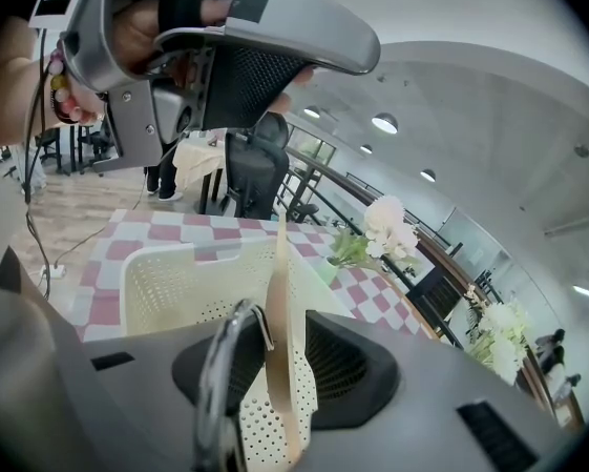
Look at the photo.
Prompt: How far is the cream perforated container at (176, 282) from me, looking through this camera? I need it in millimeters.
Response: about 207 mm

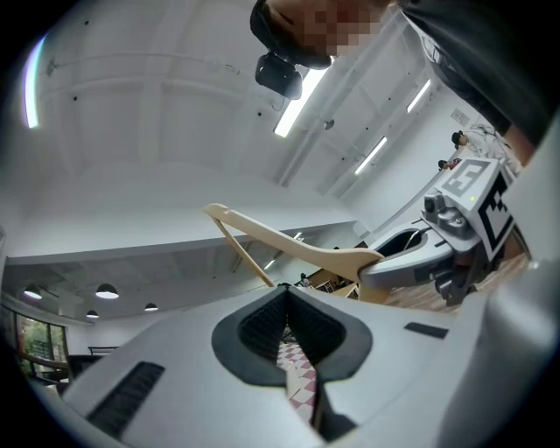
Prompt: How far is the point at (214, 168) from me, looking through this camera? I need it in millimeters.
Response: about 2418 mm

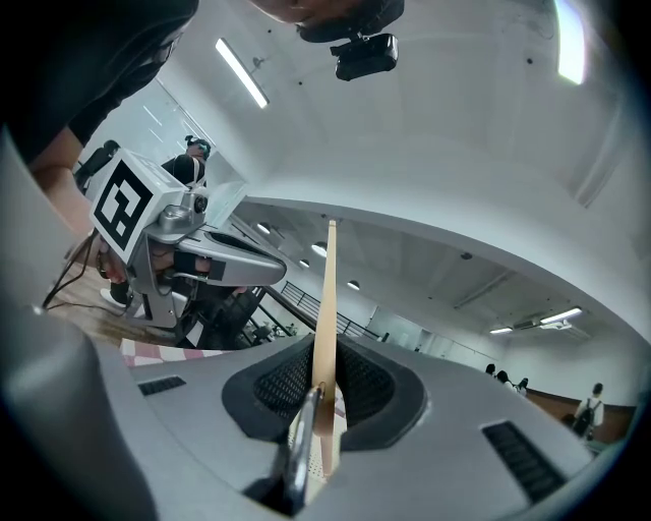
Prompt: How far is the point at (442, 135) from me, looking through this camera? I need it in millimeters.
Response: about 1548 mm

